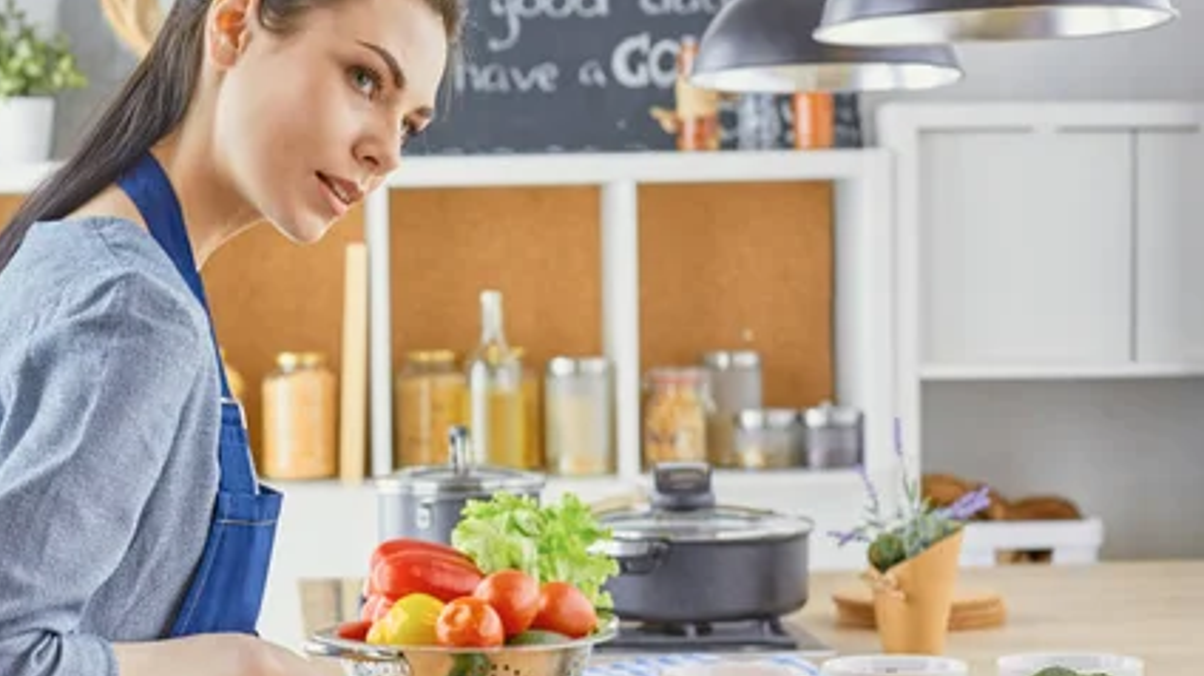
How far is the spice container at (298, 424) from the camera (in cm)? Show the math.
Endpoints: (299, 351), (298, 481)
Actual span ≈ 28.6 cm
Apparent span = √((299 - 298)² + (481 - 351)²) = 130 px
Focal length ≈ 2270 px
Distance from the camera = focal length · actual span / apparent span = 2270 · 28.6 / 130 = 499.4 cm
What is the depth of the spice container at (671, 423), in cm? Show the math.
Endpoints: (675, 366), (675, 462)
Actual span ≈ 21.3 cm
Apparent span = 462 - 366 = 96 px
Distance from the camera = focal length · actual span / apparent span = 2270 · 21.3 / 96 = 503.7 cm
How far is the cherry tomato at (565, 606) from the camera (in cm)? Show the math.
Endpoints: (532, 625), (599, 624)
Actual span ≈ 7.2 cm
Apparent span = √((599 - 532)² + (625 - 624)²) = 67 px
Distance from the camera = focal length · actual span / apparent span = 2270 · 7.2 / 67 = 243.9 cm
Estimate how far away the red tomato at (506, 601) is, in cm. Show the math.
Endpoints: (488, 575), (530, 628)
Actual span ≈ 7.2 cm
Apparent span = √((530 - 488)² + (628 - 575)²) = 68 px
Distance from the camera = focal length · actual span / apparent span = 2270 · 7.2 / 68 = 240.4 cm
